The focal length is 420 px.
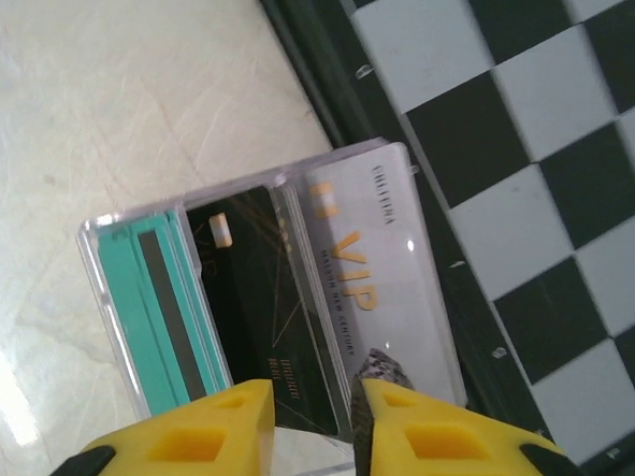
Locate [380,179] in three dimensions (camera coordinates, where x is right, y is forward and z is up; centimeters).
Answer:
(1.9, 12.8, 1.8)

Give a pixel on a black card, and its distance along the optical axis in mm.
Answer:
(254, 294), 143 mm

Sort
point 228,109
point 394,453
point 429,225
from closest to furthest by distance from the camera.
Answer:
point 394,453, point 429,225, point 228,109

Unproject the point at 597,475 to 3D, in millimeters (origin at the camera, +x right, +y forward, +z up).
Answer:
(116, 175, -98)

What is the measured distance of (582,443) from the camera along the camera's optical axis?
17.3 cm

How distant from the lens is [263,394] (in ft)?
0.267

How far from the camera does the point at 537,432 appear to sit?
0.169 m

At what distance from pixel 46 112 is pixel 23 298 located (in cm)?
7.8

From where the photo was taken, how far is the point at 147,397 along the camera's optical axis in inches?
5.82

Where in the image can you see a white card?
(373, 253)

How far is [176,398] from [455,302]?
0.108 metres

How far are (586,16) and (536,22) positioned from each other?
2.1 centimetres

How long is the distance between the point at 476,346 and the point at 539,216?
5.6 centimetres

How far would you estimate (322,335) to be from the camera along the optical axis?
5.30 inches

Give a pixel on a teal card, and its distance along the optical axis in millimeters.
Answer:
(153, 306), 143 millimeters

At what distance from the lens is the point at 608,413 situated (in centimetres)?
17.5

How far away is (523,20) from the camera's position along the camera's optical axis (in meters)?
0.160

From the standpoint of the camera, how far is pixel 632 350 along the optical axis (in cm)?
17.5

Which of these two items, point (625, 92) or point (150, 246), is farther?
point (625, 92)

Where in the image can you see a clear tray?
(104, 262)

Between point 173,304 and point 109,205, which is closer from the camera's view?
point 173,304
